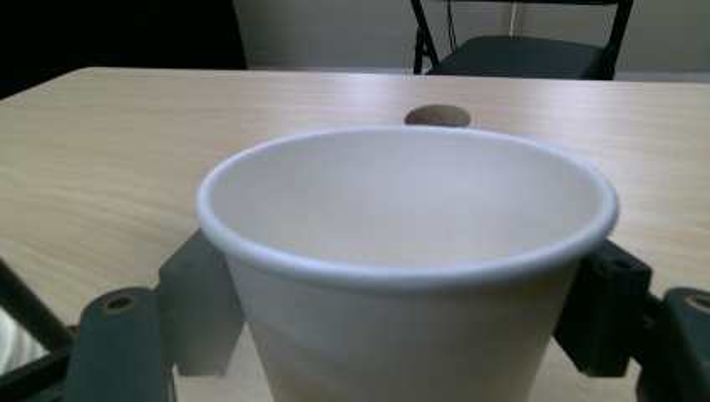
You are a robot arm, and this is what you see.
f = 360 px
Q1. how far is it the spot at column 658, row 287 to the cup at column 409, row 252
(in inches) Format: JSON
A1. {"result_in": 4.8}

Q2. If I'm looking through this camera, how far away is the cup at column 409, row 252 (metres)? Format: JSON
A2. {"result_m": 0.099}

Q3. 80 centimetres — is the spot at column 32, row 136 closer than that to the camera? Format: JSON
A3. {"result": true}

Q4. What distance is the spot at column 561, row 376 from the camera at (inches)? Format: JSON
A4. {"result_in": 4.9}

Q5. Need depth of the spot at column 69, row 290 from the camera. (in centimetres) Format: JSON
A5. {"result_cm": 18.7}

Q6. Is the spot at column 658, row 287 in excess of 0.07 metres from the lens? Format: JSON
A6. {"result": true}

